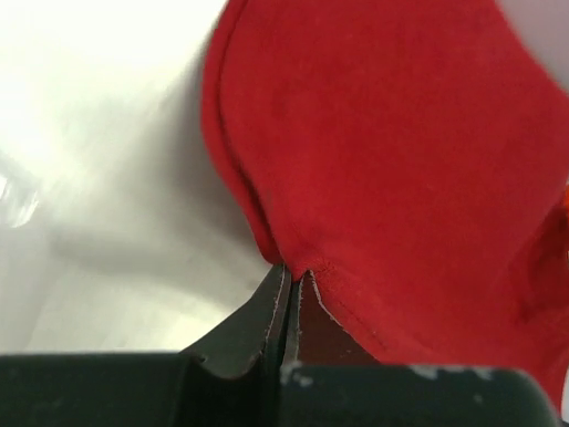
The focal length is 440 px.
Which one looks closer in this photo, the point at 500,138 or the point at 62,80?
the point at 62,80

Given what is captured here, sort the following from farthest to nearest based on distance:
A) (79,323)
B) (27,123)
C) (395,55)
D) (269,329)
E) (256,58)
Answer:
(395,55)
(256,58)
(79,323)
(27,123)
(269,329)

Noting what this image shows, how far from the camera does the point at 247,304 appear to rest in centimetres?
10.5

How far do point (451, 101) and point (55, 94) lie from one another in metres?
0.286

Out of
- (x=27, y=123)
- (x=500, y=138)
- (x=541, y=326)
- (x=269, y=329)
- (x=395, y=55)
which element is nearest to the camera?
(x=269, y=329)

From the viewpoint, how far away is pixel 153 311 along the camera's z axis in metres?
0.237

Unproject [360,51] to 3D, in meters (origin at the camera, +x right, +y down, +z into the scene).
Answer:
(0.052, -0.111, 0.299)

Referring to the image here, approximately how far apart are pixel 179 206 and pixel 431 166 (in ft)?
0.681

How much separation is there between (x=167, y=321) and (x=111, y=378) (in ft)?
0.730

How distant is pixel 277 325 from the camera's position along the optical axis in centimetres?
9.2

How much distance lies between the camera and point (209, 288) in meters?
0.259

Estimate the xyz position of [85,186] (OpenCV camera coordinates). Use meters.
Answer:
(-0.093, -0.013, 0.209)

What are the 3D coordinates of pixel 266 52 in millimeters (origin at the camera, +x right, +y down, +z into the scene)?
(-10, -95, 260)

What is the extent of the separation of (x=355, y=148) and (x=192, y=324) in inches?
6.31

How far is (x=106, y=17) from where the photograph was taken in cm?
21.1

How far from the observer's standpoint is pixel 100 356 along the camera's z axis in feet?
0.112

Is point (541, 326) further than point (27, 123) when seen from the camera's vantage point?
Yes

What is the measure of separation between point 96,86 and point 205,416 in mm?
200

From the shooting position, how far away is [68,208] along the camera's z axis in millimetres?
205

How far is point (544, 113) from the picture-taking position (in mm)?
404

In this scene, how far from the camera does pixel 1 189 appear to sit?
187 millimetres

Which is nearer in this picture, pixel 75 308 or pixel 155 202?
pixel 75 308

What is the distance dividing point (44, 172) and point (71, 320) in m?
0.070
